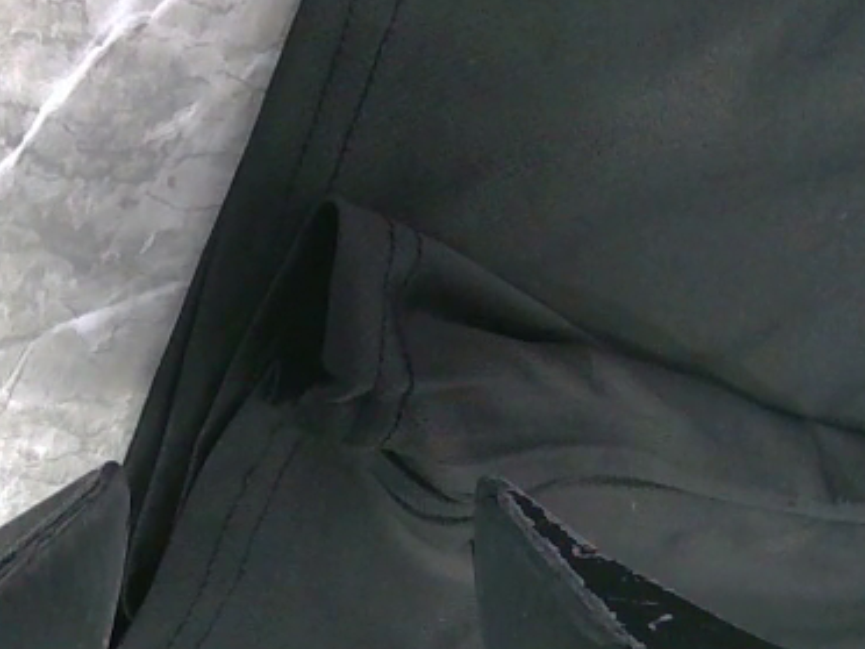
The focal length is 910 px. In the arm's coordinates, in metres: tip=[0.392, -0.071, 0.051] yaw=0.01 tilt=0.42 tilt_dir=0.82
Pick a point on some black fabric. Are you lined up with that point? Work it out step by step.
Black fabric: pixel (680, 126)
Where the gripper would land: (253, 387)
Gap right in the picture ≈ 0.085 m
Gap up in the picture ≈ 0.043 m
Picture right, in the arm's axes = (cos(yaw), sin(yaw)) = (cos(0.01), sin(0.01)) = (1.000, 0.010)
Picture up, in the arm's axes = (-sin(yaw), cos(yaw)) = (-0.010, 1.000)
Move = gap right · picture right + gap up · picture up = 0.085 · (1.000, 0.010) + 0.043 · (-0.010, 1.000) = (0.085, 0.044) m
Goal = tip + move = (0.392, -0.071) + (0.085, 0.044) = (0.477, -0.027) m
Distance to move = √(0.085² + 0.044²) = 0.096 m
Lined up (within 0.02 m)? 0.096 ≥ 0.02, so no
